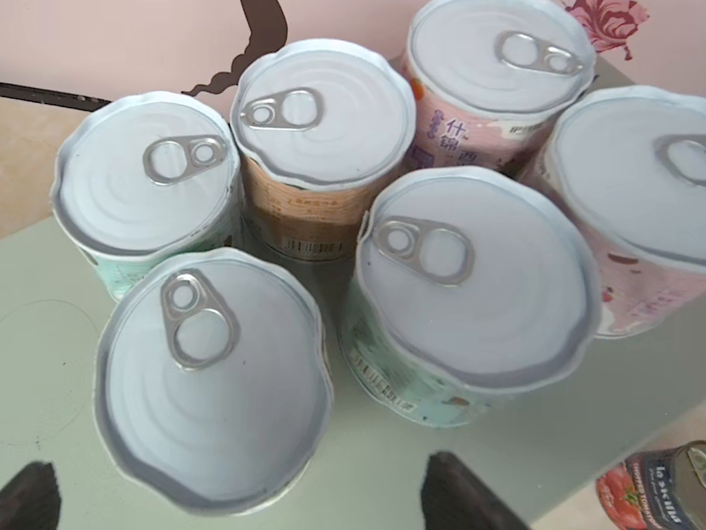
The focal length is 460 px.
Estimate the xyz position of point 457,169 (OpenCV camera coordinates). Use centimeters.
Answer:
(3.5, -3.3, 18.0)

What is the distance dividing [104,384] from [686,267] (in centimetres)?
18.5

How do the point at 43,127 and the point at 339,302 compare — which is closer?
the point at 339,302

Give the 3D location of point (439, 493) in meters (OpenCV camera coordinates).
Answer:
(0.015, 0.040, 0.100)

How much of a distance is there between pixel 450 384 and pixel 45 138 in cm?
72.5

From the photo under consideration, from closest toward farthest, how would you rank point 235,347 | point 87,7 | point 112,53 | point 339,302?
point 235,347, point 339,302, point 87,7, point 112,53

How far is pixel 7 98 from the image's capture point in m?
0.654

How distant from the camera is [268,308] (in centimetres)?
15.2

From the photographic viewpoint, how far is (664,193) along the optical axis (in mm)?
189

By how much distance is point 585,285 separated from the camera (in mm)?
170

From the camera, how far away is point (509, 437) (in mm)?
209

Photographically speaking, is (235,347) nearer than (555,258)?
Yes

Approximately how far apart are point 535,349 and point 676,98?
0.117 m

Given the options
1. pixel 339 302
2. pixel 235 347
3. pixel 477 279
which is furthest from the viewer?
pixel 339 302

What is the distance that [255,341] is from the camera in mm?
147

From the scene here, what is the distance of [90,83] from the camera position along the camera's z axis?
66.7 cm

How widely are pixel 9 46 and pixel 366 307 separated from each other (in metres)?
0.783

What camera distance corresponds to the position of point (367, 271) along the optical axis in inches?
6.40

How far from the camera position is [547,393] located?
8.62 inches

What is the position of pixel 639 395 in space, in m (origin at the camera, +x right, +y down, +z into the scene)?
(0.108, 0.047, 0.224)

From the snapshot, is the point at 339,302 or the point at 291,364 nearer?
the point at 291,364

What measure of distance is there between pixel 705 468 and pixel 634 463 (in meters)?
0.052

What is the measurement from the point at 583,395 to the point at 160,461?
0.559ft
